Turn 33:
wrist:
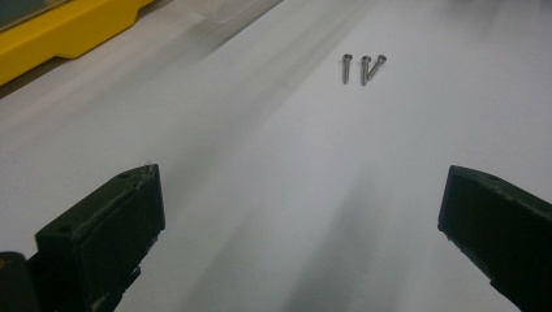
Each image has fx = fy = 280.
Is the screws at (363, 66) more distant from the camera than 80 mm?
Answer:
Yes.
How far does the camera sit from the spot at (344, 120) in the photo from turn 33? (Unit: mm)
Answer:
172 mm.
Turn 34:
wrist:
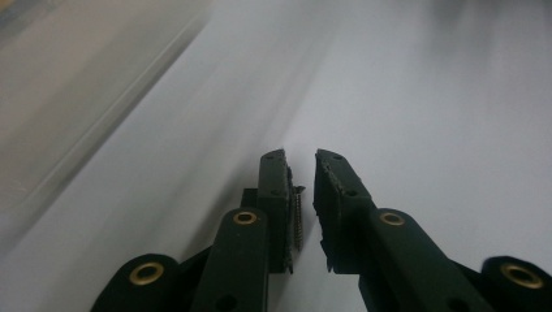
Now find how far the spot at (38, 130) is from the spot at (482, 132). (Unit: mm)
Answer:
208 mm.
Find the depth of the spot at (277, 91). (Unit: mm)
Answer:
140 mm.
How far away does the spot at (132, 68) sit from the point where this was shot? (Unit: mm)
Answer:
134 mm.
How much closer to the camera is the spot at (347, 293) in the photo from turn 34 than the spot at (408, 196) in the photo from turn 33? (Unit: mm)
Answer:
43 mm.
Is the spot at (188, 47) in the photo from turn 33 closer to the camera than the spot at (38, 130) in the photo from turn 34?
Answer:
No.
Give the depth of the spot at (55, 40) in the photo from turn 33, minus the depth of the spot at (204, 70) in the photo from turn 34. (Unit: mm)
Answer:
27 mm.
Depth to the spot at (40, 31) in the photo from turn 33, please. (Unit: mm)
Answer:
159 mm.
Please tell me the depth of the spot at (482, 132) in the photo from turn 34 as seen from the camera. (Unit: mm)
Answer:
147 mm.
